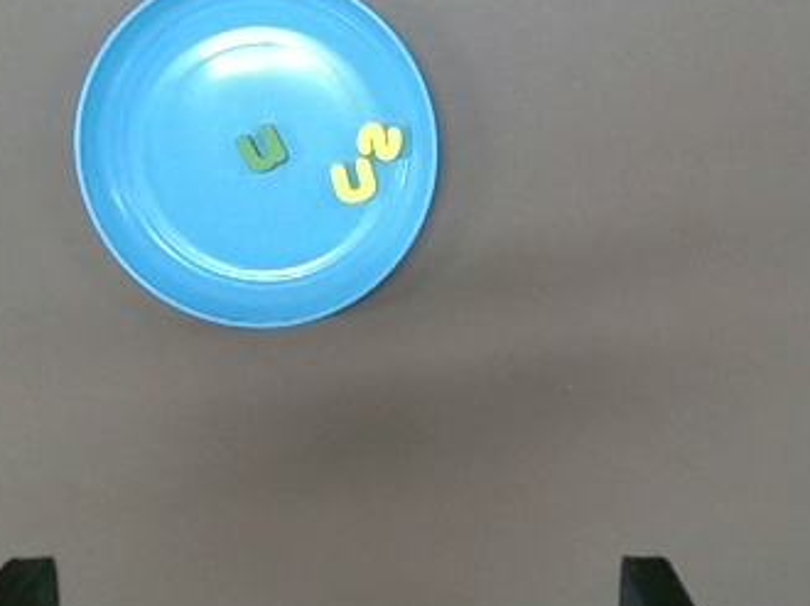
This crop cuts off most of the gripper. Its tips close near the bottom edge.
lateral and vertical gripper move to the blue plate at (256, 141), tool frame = 7.3 cm left, then 7.3 cm up.
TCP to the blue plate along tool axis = 37.9 cm.
